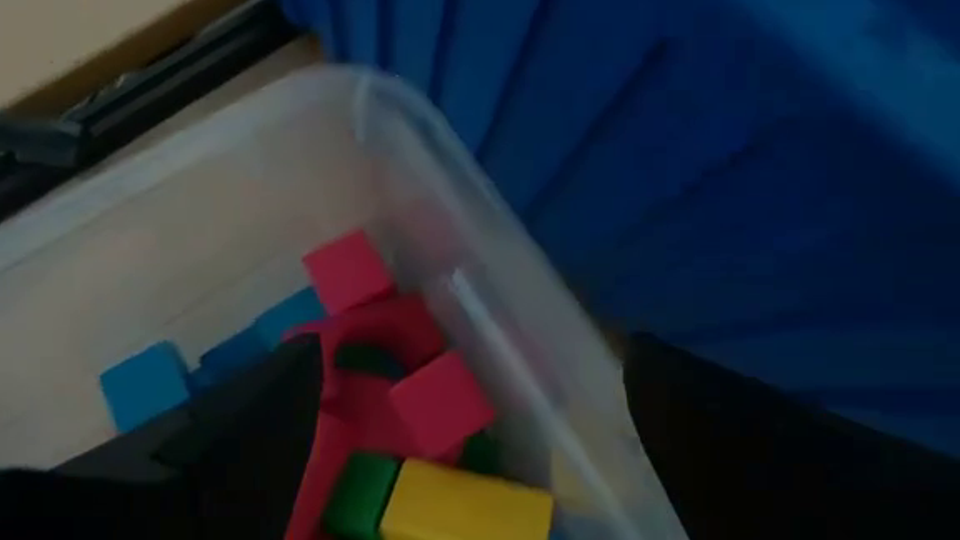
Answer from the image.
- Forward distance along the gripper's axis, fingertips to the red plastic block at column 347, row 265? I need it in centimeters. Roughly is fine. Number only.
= 12
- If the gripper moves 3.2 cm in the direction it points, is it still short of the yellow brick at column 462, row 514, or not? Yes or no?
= Yes.
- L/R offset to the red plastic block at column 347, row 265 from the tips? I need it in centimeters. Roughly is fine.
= left: 5
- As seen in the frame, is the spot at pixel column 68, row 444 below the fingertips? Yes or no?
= Yes.
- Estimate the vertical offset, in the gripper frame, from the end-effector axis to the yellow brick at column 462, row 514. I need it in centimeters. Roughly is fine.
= down: 10
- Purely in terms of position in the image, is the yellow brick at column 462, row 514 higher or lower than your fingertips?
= Lower.
